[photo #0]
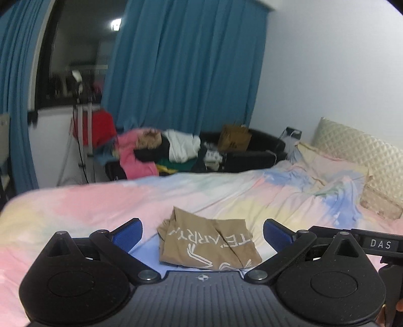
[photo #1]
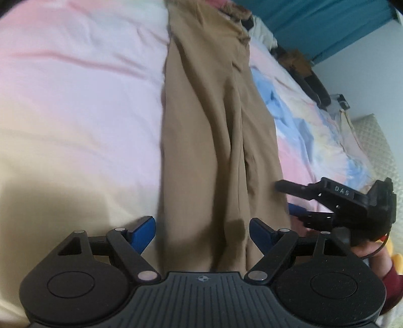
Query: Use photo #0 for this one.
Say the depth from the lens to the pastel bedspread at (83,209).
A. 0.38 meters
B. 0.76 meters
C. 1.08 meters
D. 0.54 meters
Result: D. 0.54 meters
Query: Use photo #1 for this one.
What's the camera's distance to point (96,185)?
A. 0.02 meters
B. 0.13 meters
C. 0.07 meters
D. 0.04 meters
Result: B. 0.13 meters
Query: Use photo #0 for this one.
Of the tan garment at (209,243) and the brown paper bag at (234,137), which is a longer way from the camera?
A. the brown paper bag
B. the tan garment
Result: A. the brown paper bag
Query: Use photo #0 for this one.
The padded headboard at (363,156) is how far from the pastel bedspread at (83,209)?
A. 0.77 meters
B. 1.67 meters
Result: B. 1.67 meters
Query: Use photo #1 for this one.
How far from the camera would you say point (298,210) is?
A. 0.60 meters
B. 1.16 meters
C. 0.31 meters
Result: C. 0.31 meters
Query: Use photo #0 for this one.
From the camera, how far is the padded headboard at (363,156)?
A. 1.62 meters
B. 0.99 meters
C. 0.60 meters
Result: B. 0.99 meters
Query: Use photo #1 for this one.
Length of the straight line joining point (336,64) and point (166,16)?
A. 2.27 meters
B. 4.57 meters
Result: A. 2.27 meters
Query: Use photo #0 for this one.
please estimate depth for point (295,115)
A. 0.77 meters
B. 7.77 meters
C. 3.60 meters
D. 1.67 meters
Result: D. 1.67 meters
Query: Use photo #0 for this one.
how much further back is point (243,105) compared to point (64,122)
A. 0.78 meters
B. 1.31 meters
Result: A. 0.78 meters
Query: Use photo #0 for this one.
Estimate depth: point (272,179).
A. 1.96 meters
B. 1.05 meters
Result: B. 1.05 meters
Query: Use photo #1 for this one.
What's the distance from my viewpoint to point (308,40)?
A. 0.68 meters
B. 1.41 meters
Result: B. 1.41 meters
